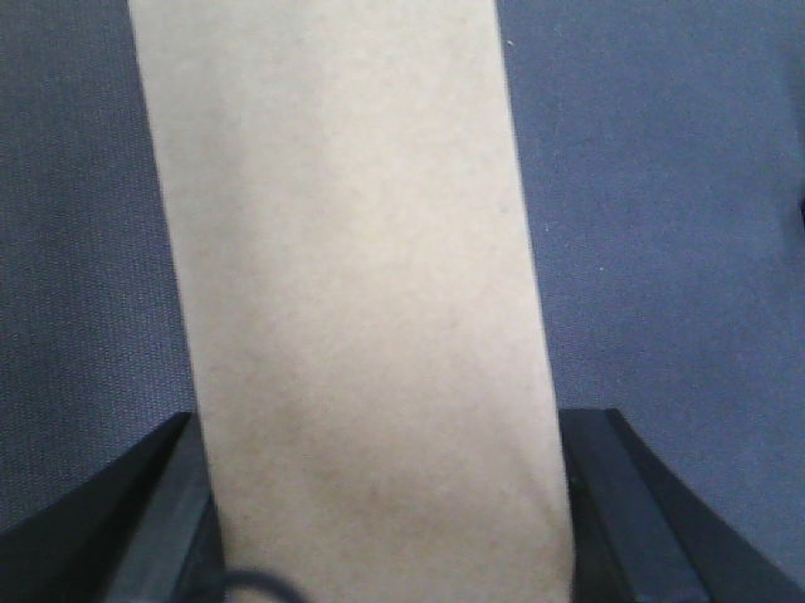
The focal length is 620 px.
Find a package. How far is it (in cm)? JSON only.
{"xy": [341, 226], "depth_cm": 8.5}
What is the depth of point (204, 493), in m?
0.08
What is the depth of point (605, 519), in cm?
7.4
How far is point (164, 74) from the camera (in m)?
0.09
